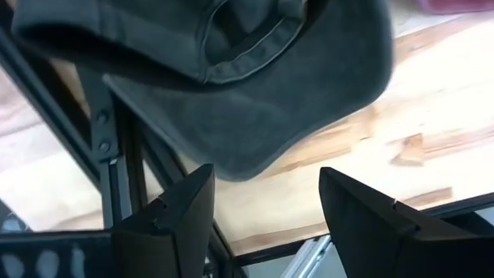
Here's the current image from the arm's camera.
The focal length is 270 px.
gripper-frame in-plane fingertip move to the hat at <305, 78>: 3.4 cm right; 2.3 cm up
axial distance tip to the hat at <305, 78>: 10.7 cm
